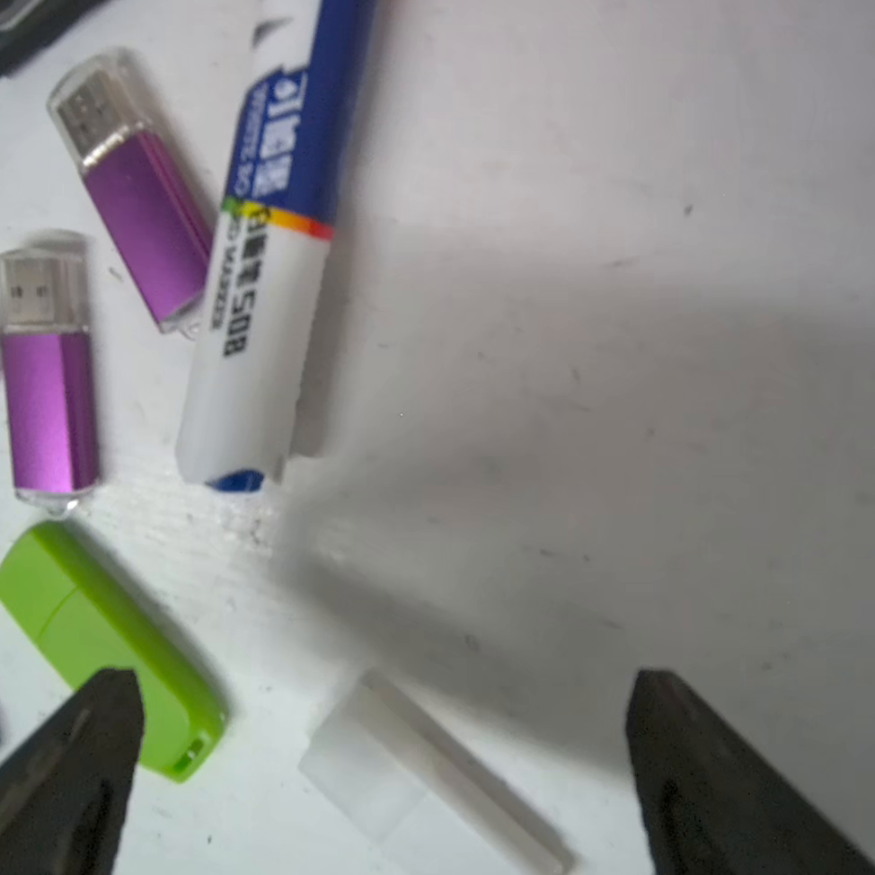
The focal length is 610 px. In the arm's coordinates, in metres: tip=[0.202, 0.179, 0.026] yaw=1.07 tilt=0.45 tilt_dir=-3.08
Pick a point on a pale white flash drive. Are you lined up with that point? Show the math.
Pale white flash drive: at (428, 776)
Where the gripper would land: (396, 632)
Offset right in the picture ≈ 0.007 m
Offset up in the picture ≈ -0.025 m
Picture right, in the arm's axes = (cos(yaw), sin(yaw)) = (cos(1.07), sin(1.07)) = (0.480, 0.877)
Picture up, in the arm's axes = (-sin(yaw), cos(yaw)) = (-0.877, 0.480)
Move = offset right × picture right + offset up × picture up = 0.007 × (0.480, 0.877) + (-0.025) × (-0.877, 0.480) = (0.025, -0.006) m
New position = tip + move = (0.202, 0.179) + (0.025, -0.006) = (0.227, 0.173) m
Distance to move = √(0.025² + (-0.006)²) = 0.026 m
Lined up (within 0.02 m)? 0.026 ≥ 0.02, so no
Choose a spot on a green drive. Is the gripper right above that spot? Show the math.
Green drive: at (101, 628)
Where the gripper would land: (396, 632)
Offset right in the picture ≈ -0.060 m
Offset up in the picture ≈ -0.004 m
Picture right, in the arm's axes = (cos(yaw), sin(yaw)) = (cos(1.07), sin(1.07)) = (0.480, 0.877)
Picture up, in the arm's axes = (-sin(yaw), cos(yaw)) = (-0.877, 0.480)
Move = offset right × picture right + offset up × picture up = -0.060 × (0.480, 0.877) + (-0.004) × (-0.877, 0.480) = (-0.025, -0.055) m
New position = tip + move = (0.202, 0.179) + (-0.025, -0.055) = (0.177, 0.124) m
Distance to move = √((-0.025)² + (-0.055)²) = 0.060 m
Lined up (within 0.02 m)? 0.060 ≥ 0.02, so no
